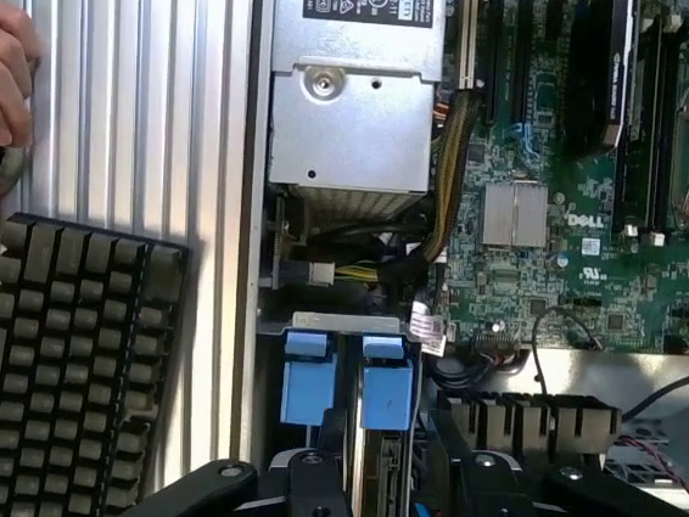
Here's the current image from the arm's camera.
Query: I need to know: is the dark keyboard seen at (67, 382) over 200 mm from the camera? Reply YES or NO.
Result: YES
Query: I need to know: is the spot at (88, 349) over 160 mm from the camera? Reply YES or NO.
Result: YES
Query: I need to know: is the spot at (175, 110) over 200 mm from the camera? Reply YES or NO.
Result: YES
